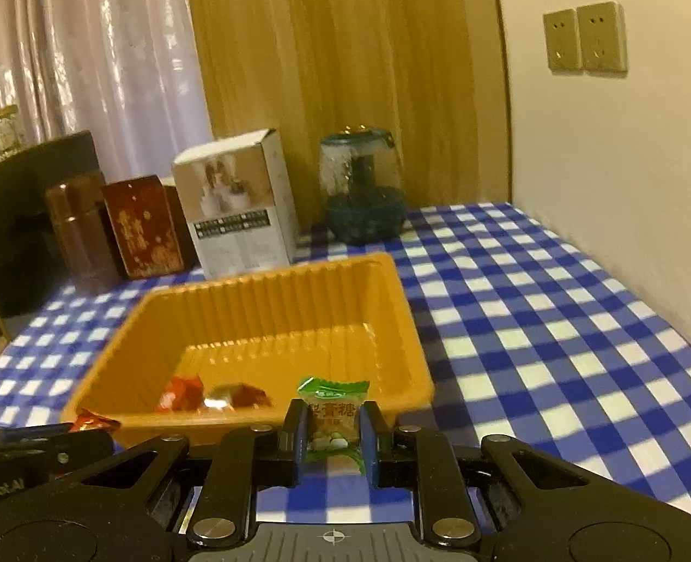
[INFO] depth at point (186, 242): 62.7 cm
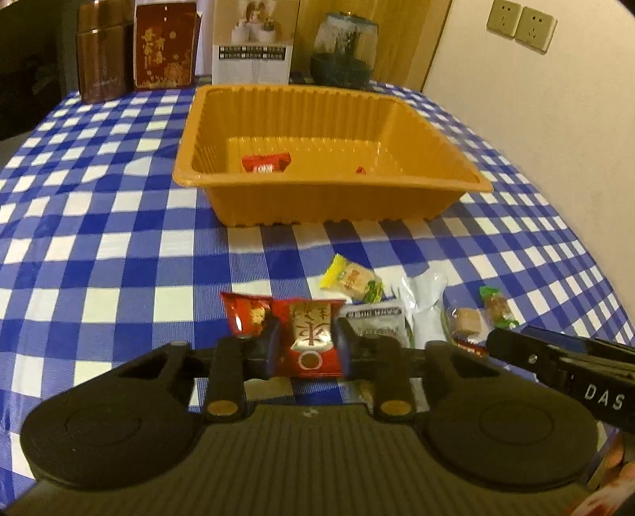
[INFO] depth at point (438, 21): 52.7 cm
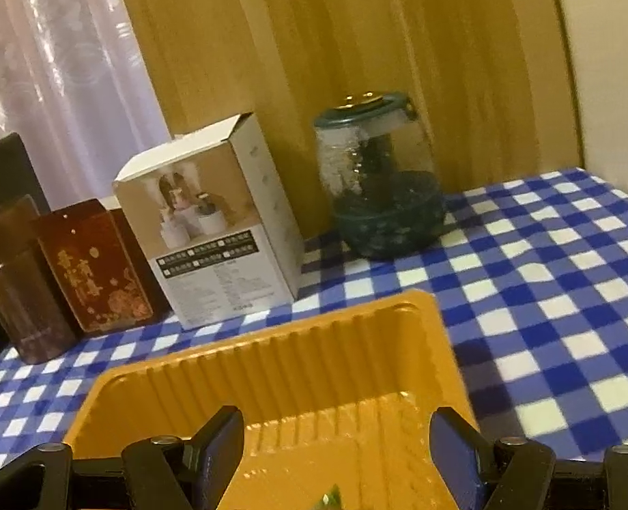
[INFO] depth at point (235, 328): 52.6 cm
